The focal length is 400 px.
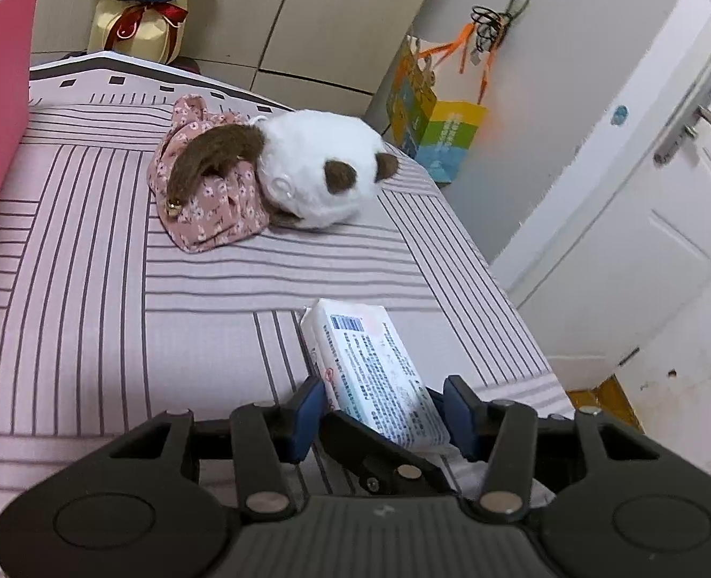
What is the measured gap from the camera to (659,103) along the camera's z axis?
445 millimetres

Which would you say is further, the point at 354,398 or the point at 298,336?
the point at 298,336

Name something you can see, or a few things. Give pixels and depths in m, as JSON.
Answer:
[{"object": "white tissue pack", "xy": [372, 370], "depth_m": 0.159}, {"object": "pink floral cloth", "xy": [212, 205], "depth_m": 0.197}, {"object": "white door", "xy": [671, 205], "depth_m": 0.627}, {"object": "white plush", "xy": [319, 167], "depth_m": 0.204}, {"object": "striped bed cover", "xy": [84, 311], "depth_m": 0.150}]

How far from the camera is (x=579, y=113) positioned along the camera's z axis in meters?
0.501

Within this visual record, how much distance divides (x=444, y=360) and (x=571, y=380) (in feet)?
4.001

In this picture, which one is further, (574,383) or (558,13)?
(574,383)

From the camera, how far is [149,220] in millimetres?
201

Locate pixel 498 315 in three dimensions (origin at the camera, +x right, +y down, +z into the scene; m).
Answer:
(0.106, 0.020, 0.282)

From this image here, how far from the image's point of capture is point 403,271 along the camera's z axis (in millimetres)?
269

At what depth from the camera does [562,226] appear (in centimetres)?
62.2

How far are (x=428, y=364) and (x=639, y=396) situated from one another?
1455 mm

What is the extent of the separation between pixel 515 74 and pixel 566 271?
0.397 meters

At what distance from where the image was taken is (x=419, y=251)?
0.295m

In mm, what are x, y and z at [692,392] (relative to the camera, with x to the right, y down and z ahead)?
(1174, 365, 994)

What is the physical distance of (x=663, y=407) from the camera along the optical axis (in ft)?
3.566

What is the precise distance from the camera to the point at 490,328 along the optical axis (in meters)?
0.268

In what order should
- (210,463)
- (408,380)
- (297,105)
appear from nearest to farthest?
(210,463), (408,380), (297,105)

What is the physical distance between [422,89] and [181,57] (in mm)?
532
